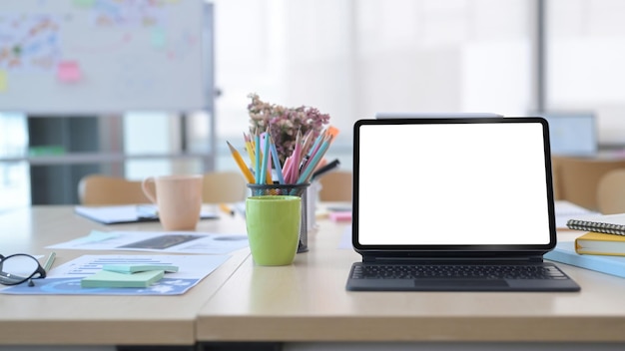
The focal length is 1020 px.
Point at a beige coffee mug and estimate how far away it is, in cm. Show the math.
Pixel: (176, 199)
Endpoints: (154, 176), (197, 224)
Apparent span = √((197 − 154)² + (224 − 176)²) = 64 px
Actual span ≈ 10.3 cm
Depth = focal length × actual span ÷ apparent span = 1020 × 10.3 ÷ 64 = 164.2 cm
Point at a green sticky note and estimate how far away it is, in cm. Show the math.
Pixel: (122, 279)
Endpoints: (80, 281), (164, 274)
Apparent span = √((164 − 80)² + (281 − 274)²) = 84 px
Actual span ≈ 9.6 cm
Depth = focal length × actual span ÷ apparent span = 1020 × 9.6 ÷ 84 = 116.6 cm
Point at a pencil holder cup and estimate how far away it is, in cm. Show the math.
Pixel: (293, 192)
Endpoints: (273, 184), (308, 249)
Apparent span = √((308 − 273)² + (249 − 184)²) = 74 px
Actual span ≈ 9.9 cm
Depth = focal length × actual span ÷ apparent span = 1020 × 9.9 ÷ 74 = 136.5 cm
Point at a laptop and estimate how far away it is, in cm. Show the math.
Pixel: (454, 206)
Endpoints: (354, 194), (554, 218)
Apparent span = √((554 − 354)² + (218 − 194)²) = 201 px
Actual span ≈ 25.0 cm
Depth = focal length × actual span ÷ apparent span = 1020 × 25.0 ÷ 201 = 126.9 cm
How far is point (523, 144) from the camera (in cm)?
128.1
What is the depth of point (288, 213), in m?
1.283
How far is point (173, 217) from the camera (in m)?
1.635
